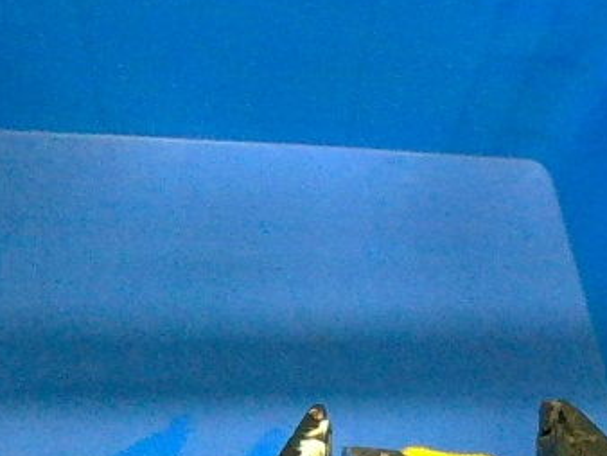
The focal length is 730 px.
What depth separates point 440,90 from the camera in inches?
15.31

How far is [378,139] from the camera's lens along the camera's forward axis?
42.1cm

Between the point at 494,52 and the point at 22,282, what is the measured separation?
0.850 ft

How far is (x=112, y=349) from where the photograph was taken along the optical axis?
0.351 meters

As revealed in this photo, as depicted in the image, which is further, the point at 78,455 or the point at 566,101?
the point at 566,101

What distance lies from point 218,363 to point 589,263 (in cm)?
20.4

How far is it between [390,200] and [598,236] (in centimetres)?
11.5

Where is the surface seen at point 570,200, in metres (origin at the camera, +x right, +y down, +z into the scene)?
(0.153, -0.016, 0.408)

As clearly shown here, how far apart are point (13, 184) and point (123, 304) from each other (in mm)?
91

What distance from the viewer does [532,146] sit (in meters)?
0.425

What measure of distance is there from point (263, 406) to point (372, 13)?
0.629 ft

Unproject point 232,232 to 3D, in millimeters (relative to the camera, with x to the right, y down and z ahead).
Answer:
(-36, 3, 391)

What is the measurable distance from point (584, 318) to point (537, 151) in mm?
107

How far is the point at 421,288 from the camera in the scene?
382mm

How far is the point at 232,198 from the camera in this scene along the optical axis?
40.2cm

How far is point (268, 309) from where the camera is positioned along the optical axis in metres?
0.369

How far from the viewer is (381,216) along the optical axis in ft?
1.327

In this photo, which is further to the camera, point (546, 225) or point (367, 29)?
point (546, 225)

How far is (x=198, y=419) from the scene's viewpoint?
334 millimetres

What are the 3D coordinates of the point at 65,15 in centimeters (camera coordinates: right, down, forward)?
(-10.7, -9.7, 35.0)

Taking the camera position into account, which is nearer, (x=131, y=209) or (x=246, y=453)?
(x=246, y=453)
